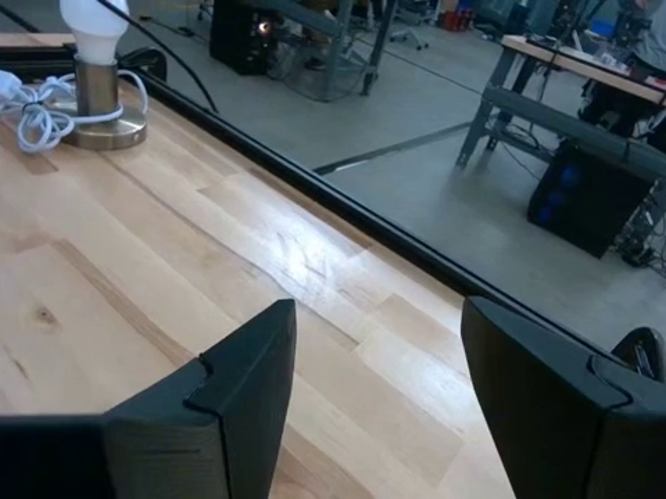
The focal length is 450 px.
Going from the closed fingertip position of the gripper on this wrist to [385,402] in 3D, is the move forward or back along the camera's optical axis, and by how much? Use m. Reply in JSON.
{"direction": "forward", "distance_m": 0.194}

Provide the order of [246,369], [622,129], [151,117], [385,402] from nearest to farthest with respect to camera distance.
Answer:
[246,369], [385,402], [151,117], [622,129]

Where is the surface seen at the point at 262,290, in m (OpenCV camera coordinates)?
(-0.055, 0.032, 0.363)

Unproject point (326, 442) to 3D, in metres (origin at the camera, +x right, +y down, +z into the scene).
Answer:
(-0.003, 0.115, 0.270)

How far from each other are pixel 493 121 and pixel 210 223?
3109 millimetres

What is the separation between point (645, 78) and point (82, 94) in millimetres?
2551

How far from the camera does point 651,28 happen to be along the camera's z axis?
2.10 metres

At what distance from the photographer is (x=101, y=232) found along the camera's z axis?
1.220 ft

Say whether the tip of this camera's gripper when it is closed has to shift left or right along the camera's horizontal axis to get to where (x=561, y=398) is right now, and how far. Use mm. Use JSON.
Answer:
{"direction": "right", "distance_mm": 20}

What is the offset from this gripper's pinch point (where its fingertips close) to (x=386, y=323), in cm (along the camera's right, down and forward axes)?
(2.9, 4.2, 25.6)

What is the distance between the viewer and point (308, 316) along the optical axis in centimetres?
35.0

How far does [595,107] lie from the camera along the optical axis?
94.45 inches

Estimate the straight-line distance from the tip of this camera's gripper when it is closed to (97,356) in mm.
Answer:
237

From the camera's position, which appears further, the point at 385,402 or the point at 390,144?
the point at 390,144

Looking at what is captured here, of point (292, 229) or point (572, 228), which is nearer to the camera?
point (292, 229)

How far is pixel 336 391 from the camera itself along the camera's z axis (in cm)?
30.1

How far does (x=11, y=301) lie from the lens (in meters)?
0.30

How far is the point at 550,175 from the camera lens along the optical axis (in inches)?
96.68

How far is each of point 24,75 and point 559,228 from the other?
8.398 ft

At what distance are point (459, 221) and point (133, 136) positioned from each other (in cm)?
209.9

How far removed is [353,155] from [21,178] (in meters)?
2.37

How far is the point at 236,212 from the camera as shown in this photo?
0.44m

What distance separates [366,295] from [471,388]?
4.39 inches

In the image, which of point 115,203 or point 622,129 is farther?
point 622,129

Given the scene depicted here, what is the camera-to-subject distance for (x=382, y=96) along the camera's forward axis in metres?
3.81

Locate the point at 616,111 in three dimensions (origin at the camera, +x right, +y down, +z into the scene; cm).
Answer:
(151.0, -73.4, 233.8)

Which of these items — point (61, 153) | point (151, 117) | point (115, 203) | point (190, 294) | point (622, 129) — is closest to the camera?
point (190, 294)
